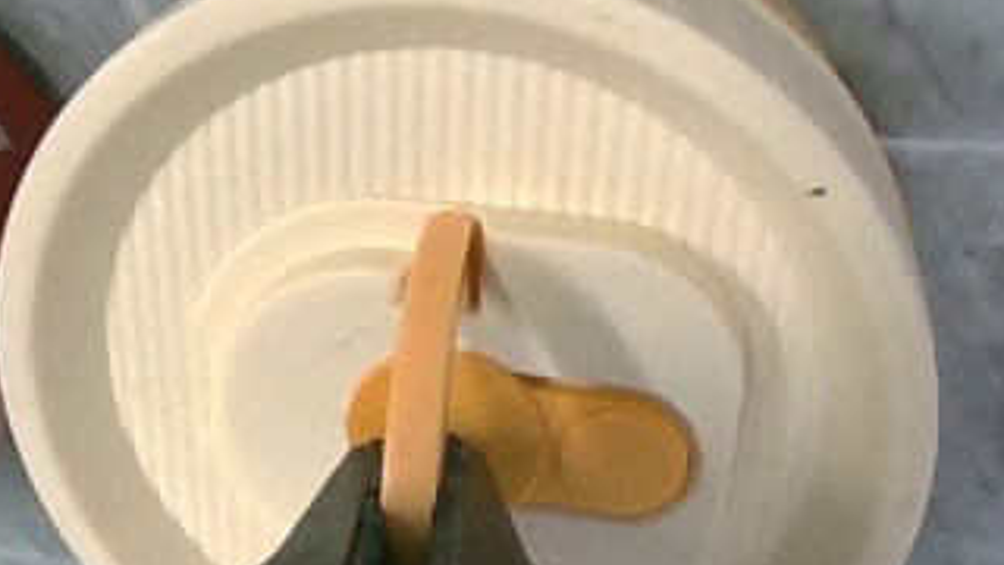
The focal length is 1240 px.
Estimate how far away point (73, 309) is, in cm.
15.5
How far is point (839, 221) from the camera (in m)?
0.125
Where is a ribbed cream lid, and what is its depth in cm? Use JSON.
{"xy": [688, 199], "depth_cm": 13.2}
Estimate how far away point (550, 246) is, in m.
0.136
